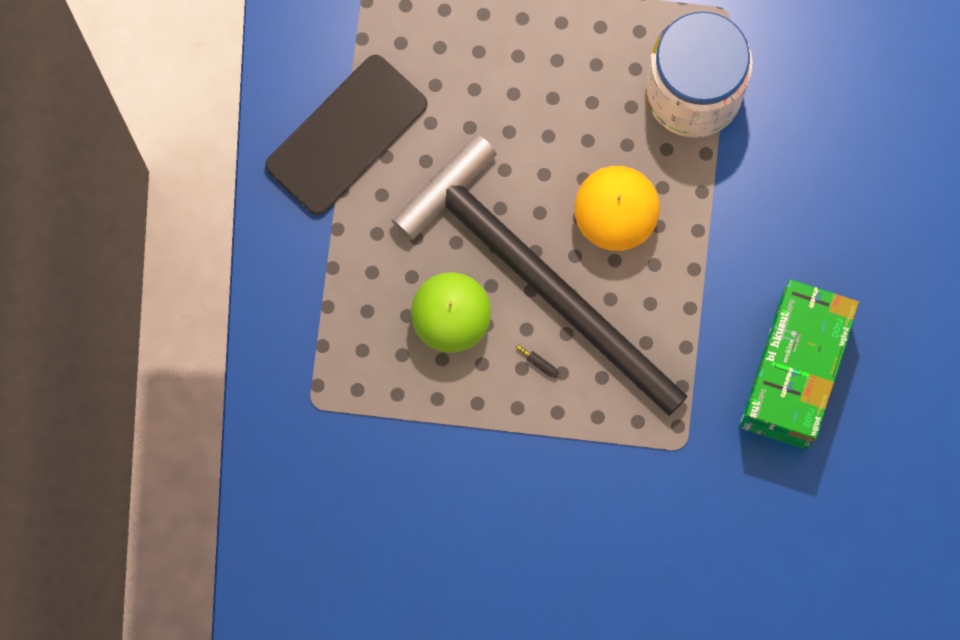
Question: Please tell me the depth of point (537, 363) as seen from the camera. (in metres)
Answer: About 2.49 metres from the camera.

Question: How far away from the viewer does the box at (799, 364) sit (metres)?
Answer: 2.43 metres from the camera.

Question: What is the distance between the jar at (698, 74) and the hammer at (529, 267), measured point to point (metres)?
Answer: Estimated: 0.23 metres.

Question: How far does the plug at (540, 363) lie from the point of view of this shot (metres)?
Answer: Roughly 2.49 metres from the viewpoint.

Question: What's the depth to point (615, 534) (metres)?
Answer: I'd estimate 2.47 metres.

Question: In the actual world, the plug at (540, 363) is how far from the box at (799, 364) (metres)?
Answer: About 0.23 metres.

